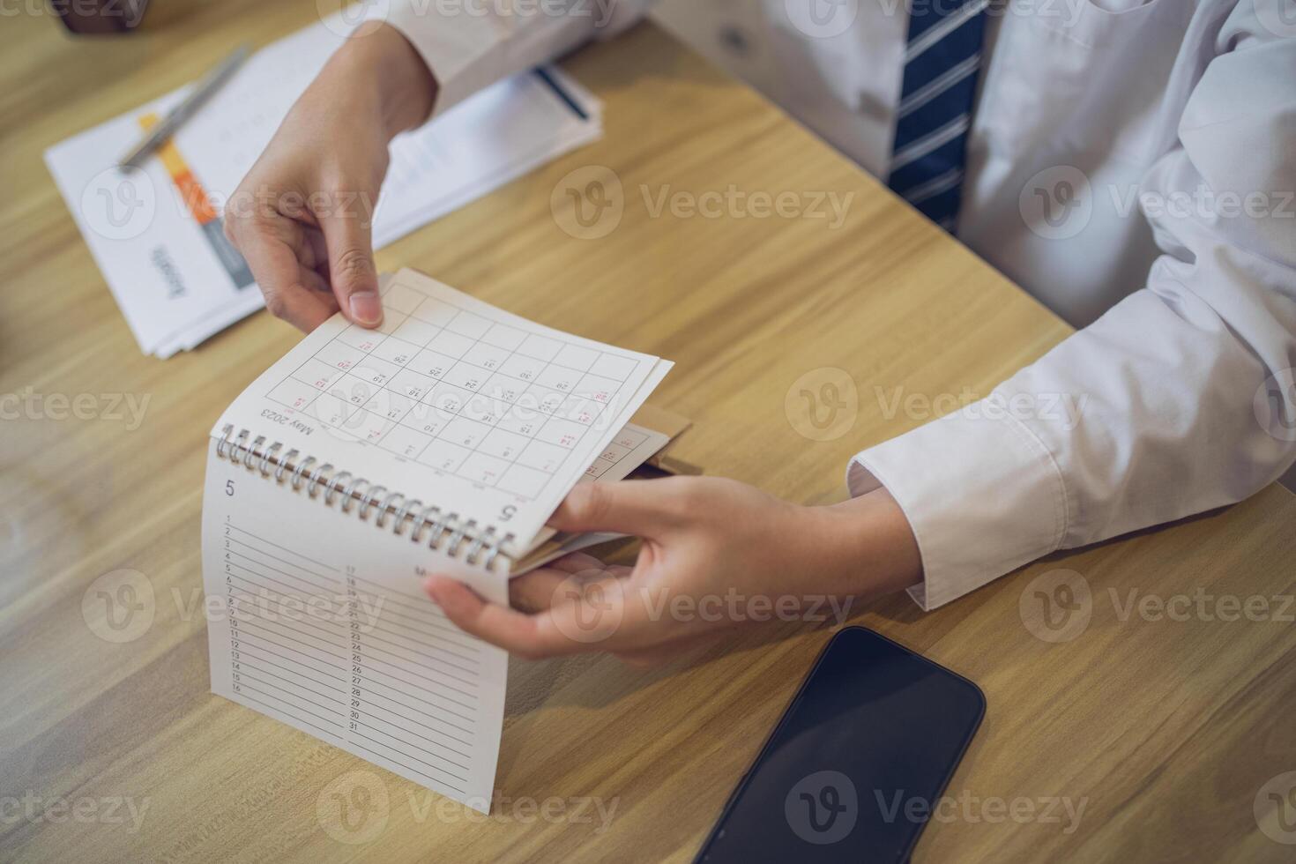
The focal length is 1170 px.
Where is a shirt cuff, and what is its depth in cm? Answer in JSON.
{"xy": [968, 497], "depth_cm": 41.7}
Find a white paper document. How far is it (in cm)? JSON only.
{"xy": [232, 135], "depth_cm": 58.7}
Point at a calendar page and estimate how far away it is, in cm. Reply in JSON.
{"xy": [450, 405], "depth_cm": 41.4}
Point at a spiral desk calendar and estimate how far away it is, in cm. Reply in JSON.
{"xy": [405, 516], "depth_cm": 38.2}
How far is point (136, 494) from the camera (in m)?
0.475
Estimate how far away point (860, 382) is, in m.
0.478
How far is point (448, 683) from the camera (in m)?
0.400
